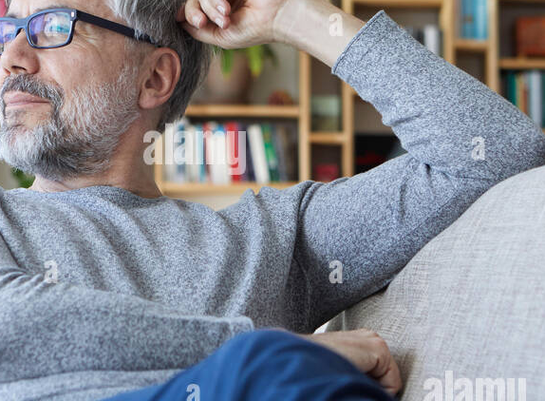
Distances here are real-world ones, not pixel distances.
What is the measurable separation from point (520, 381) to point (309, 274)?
45 centimetres

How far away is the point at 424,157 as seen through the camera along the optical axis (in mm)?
1378

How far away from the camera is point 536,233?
114 centimetres

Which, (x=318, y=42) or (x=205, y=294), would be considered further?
(x=318, y=42)

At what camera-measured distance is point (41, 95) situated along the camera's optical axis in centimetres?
150

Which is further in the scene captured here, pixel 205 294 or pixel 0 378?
pixel 205 294

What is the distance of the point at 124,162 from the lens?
60.6 inches

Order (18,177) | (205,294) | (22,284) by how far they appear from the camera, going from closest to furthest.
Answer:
(22,284) → (205,294) → (18,177)

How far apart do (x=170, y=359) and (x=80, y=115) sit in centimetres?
54

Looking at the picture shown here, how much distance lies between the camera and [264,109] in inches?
174

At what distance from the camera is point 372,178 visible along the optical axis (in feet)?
4.66

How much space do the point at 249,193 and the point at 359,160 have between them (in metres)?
3.20

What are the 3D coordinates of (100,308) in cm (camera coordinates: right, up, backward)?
(-18, -11, -106)

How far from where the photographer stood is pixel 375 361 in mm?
1169

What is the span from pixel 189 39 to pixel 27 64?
0.30 m

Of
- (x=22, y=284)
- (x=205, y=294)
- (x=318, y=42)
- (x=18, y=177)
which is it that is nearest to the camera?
(x=22, y=284)

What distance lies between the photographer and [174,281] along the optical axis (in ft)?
4.12

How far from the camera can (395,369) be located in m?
1.20

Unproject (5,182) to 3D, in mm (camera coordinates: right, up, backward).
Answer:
(-1185, 78, -4497)

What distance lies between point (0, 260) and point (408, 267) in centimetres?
53

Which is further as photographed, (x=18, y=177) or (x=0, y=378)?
(x=18, y=177)

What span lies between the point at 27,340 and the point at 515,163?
2.25ft

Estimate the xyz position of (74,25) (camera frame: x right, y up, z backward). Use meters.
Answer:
(-0.29, 0.26, -1.52)
